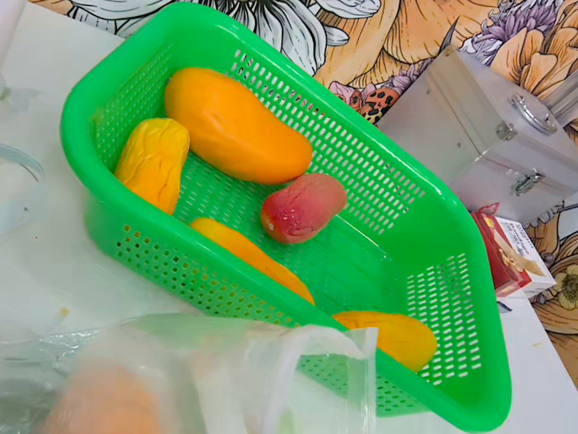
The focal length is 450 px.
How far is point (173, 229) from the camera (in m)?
0.257
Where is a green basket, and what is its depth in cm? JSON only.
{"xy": [399, 255], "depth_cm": 50.7}
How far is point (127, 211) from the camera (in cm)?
25.2
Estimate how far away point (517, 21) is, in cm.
60.4
